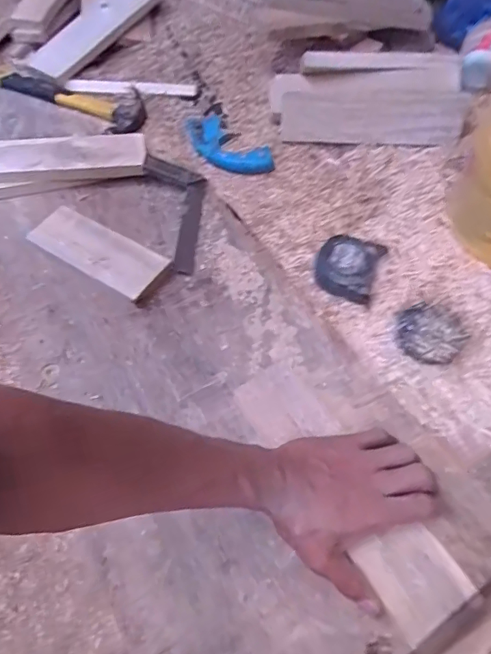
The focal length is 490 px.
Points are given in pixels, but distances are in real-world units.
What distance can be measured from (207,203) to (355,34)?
15.54 inches

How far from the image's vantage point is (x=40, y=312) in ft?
2.065

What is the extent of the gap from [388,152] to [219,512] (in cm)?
56.8

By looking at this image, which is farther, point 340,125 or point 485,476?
point 485,476

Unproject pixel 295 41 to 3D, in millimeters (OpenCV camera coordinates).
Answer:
(82, -475, 809)

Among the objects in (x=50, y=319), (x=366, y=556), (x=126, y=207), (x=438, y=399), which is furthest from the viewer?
(x=126, y=207)

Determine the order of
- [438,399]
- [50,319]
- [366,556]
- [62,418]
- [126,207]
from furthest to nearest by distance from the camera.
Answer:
[126,207], [50,319], [438,399], [366,556], [62,418]

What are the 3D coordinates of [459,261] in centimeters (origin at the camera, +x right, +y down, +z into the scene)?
(27.8, -8.5, 63.1)

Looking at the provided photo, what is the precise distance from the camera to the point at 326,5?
76.9 cm

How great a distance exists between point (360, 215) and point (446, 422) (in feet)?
1.027

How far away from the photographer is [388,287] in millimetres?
632

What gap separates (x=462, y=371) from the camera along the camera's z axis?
0.581m

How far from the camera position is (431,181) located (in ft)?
2.285

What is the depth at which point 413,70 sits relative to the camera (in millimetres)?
745

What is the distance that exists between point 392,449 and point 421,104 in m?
0.538

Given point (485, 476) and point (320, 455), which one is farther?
point (485, 476)

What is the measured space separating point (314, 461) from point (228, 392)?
137 mm

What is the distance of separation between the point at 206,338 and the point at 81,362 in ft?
0.506

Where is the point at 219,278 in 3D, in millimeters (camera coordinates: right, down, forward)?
(-35, -65, 643)

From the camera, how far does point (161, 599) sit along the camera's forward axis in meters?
0.453

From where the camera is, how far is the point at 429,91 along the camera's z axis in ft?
2.379

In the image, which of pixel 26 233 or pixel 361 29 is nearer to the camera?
pixel 26 233

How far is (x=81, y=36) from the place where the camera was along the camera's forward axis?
0.893m
